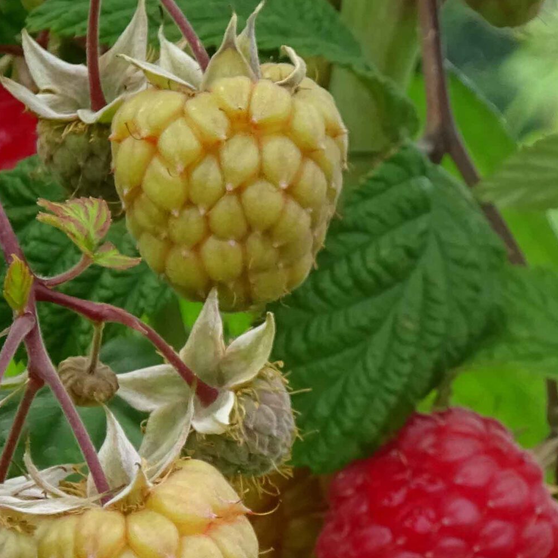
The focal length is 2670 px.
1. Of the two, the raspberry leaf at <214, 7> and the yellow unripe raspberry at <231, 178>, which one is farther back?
the raspberry leaf
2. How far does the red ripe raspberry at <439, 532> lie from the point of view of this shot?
23.9cm
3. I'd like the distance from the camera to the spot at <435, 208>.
24.3cm
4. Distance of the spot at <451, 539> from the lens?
24.0cm
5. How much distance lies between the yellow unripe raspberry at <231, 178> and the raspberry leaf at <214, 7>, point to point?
4.1cm
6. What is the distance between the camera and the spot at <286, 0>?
23.9cm
